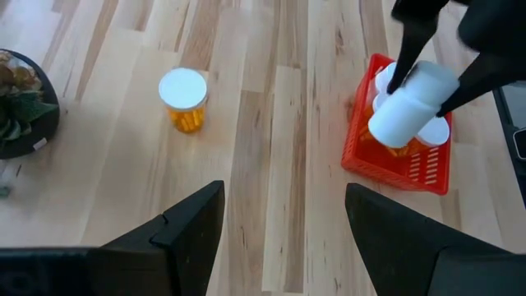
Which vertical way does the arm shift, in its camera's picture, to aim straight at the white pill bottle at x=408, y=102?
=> Move the hand up.
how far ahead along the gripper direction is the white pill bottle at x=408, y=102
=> I'd say 12 cm.
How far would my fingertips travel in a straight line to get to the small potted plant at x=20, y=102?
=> The fingertips are 24 cm from the small potted plant at x=20, y=102.
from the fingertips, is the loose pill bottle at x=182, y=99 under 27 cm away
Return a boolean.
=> true
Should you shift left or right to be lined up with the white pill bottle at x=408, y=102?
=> Right, as far as I can tell.
